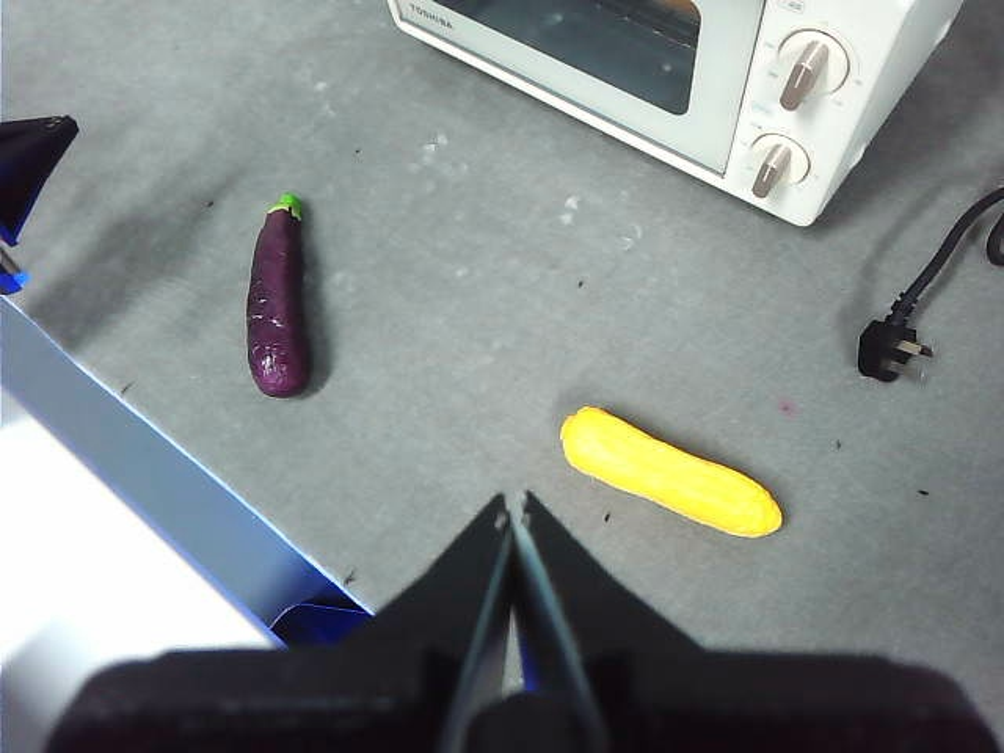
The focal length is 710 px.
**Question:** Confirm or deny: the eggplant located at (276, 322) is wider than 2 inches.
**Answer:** No.

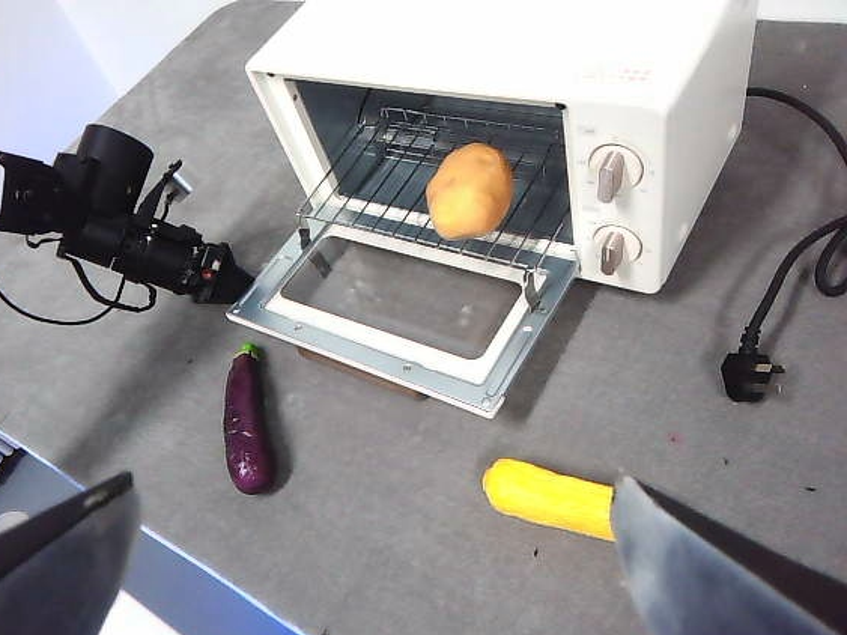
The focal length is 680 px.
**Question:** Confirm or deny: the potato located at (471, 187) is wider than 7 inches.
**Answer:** No.

